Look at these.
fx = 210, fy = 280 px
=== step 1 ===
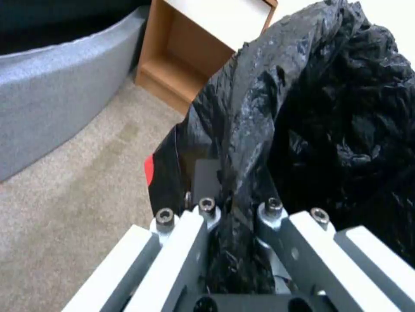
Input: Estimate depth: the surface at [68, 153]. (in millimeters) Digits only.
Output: 527
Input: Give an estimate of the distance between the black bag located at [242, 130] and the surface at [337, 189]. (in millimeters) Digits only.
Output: 154
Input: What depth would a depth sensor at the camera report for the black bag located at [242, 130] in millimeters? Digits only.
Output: 107
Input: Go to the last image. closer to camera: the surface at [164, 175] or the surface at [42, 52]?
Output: surface at [164, 175]
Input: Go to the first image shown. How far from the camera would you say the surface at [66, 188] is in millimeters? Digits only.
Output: 472
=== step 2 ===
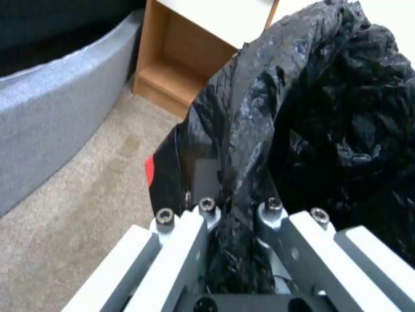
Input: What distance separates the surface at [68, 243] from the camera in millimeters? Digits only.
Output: 402
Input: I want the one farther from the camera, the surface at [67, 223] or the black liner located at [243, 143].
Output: surface at [67, 223]
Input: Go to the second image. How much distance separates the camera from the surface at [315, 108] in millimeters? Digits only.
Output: 190
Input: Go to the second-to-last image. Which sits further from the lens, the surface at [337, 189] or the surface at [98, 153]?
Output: surface at [98, 153]
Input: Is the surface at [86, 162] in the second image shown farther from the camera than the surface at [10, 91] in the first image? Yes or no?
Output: yes
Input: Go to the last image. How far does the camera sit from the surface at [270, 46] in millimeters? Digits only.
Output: 130
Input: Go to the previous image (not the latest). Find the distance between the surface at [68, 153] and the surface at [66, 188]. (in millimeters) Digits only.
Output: 87
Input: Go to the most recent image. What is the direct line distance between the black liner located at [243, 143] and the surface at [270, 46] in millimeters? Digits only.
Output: 56
